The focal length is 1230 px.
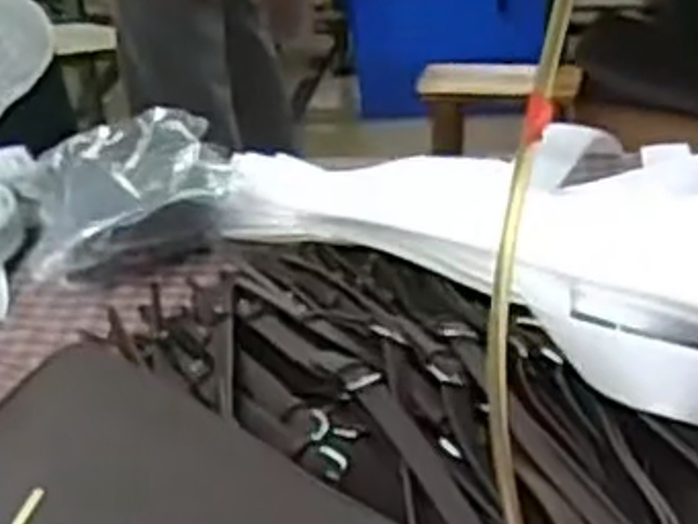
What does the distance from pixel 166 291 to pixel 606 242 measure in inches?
15.62

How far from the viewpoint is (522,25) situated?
2.878 meters

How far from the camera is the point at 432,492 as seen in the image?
0.775 metres

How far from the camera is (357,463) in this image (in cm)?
81.0

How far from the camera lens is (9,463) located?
28.55 inches

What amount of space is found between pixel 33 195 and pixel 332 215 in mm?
322

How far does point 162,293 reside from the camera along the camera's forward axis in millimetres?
1121

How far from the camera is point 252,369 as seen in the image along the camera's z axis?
36.60 inches

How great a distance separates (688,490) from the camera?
29.85 inches

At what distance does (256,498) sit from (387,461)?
0.110m

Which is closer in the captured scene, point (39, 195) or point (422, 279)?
point (422, 279)

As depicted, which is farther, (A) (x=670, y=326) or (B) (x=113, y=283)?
(B) (x=113, y=283)

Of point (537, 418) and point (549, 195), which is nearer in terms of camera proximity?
point (537, 418)

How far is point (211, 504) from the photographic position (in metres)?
0.729

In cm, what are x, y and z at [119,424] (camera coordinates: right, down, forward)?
(-14.1, 10.0, 76.1)

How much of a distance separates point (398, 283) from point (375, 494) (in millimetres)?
324

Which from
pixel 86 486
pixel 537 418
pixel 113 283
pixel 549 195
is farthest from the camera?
pixel 113 283

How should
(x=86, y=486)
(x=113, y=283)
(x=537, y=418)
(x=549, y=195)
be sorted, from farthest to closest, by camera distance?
(x=113, y=283) → (x=549, y=195) → (x=537, y=418) → (x=86, y=486)

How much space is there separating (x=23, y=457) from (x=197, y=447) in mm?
103

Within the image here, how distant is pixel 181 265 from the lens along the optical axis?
1.172 metres

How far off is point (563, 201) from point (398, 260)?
0.159m

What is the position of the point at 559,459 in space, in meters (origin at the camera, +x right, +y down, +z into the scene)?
(0.133, 0.124, 0.766)

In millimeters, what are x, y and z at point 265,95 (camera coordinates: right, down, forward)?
(-161, -321, 2378)
